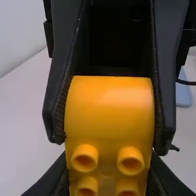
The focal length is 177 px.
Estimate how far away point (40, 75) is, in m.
0.57
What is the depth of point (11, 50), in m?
0.58
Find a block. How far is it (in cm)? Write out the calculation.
Location: (109, 103)
Edges: (66, 135), (153, 135)
Size in the image = 153 - 66 = 87 px
Real size ≈ 3.2 cm
Distance from the camera = focal length * real size / size in the image = 177 * 3.2 / 87 = 6.5 cm
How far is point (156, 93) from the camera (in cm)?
6.3
